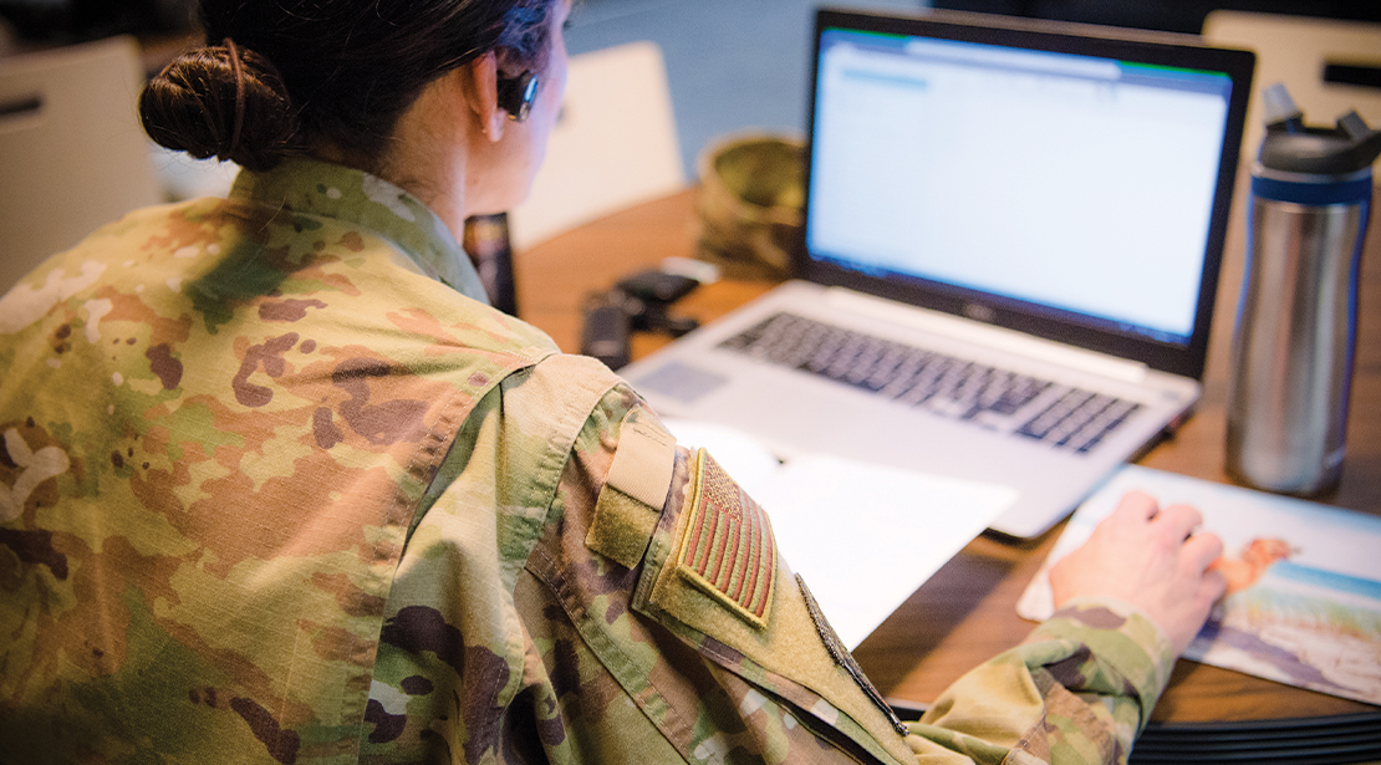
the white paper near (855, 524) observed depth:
90 cm.
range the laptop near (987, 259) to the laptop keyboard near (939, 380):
10 cm.
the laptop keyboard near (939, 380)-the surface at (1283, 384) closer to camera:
The surface at (1283, 384).
